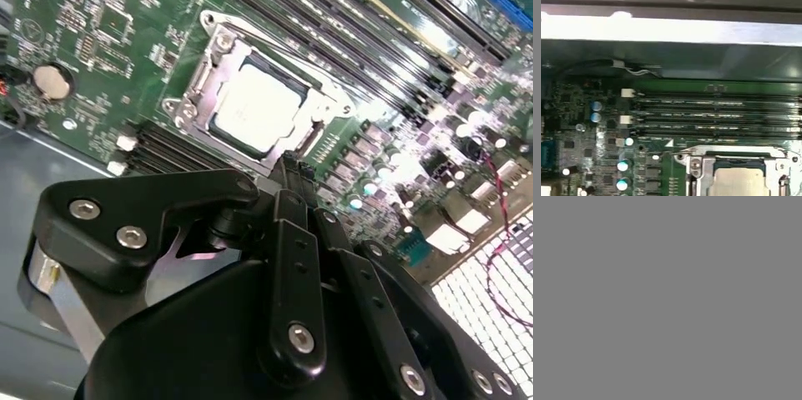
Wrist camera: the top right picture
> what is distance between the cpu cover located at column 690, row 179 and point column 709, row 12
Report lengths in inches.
7
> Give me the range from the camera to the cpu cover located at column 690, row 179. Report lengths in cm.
22
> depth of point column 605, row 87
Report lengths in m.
0.23
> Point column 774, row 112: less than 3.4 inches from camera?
No
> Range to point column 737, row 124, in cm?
22
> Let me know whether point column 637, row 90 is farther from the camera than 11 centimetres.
Yes
